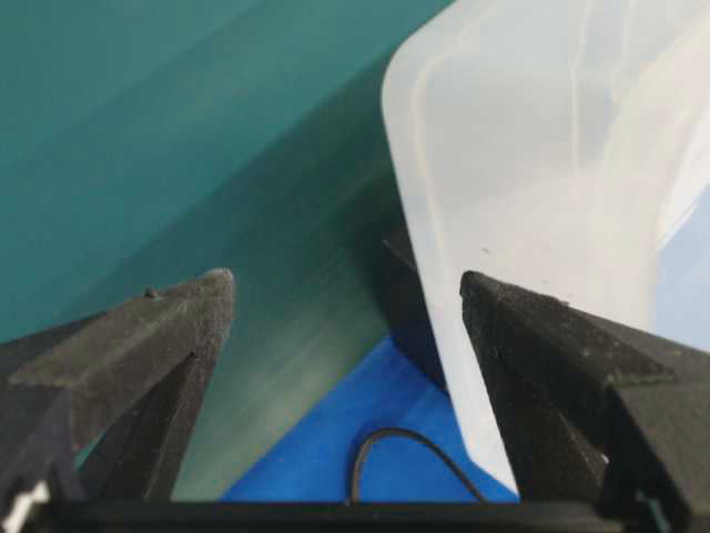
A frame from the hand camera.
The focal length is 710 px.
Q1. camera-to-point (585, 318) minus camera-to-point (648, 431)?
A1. about 3.6 centimetres

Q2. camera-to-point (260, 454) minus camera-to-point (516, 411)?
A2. about 20.2 centimetres

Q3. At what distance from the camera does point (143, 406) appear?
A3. about 13.5 centimetres

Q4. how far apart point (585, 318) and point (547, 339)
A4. about 1.3 centimetres

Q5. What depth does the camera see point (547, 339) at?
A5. about 11.3 centimetres

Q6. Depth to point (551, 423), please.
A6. about 13.1 centimetres

